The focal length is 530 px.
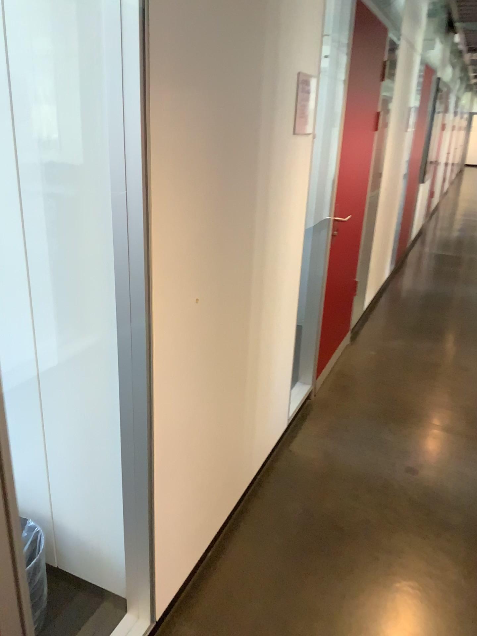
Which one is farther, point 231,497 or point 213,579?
point 231,497

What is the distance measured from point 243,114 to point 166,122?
1.47 feet

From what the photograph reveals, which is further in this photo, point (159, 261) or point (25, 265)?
point (25, 265)

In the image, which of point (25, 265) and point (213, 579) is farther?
point (213, 579)

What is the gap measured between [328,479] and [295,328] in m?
0.73

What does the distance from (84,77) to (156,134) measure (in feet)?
0.77

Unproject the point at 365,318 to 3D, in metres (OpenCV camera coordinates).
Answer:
(1.06, 0.06, 4.38)

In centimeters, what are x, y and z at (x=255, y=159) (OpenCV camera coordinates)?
(6, -48, 165)

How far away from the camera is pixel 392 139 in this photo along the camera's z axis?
3.35 m

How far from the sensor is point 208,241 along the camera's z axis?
59.1 inches

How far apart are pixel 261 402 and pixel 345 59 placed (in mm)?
1890

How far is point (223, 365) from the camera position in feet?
5.78

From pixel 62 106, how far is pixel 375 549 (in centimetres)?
187

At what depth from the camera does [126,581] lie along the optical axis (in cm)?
165

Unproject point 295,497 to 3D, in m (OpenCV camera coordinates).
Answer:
(0.25, 0.81, 2.31)

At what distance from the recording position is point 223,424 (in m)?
1.86

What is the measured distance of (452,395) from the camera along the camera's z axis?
127 inches

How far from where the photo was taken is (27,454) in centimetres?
172

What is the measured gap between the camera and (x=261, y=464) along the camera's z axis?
2.45 meters

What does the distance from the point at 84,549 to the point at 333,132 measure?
83.7 inches

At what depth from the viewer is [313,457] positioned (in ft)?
8.48

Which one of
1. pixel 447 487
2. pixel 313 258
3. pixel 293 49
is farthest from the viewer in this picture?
pixel 313 258

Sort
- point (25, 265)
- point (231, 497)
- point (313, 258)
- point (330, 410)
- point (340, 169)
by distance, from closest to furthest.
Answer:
1. point (25, 265)
2. point (231, 497)
3. point (313, 258)
4. point (330, 410)
5. point (340, 169)
